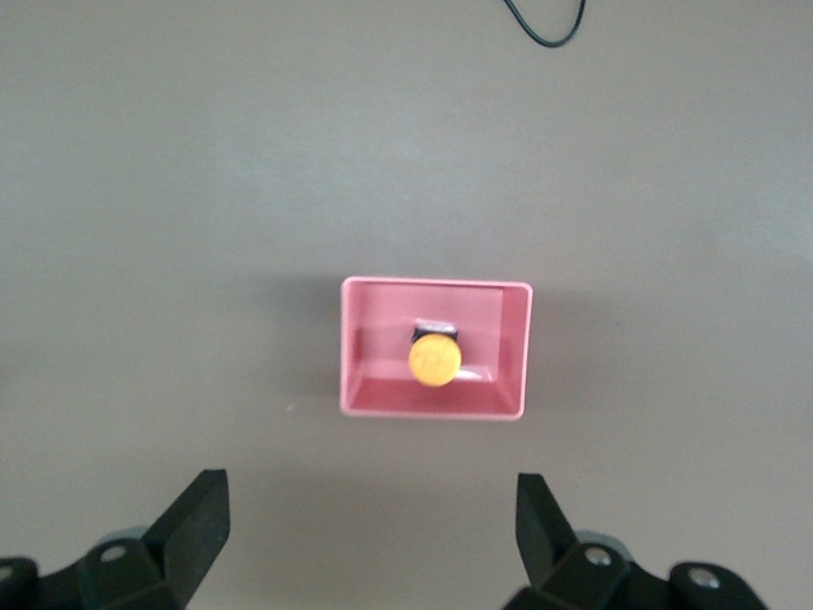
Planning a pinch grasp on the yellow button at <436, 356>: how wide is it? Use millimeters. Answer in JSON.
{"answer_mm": 38}
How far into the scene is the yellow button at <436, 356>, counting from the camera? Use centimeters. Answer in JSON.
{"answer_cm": 36.6}
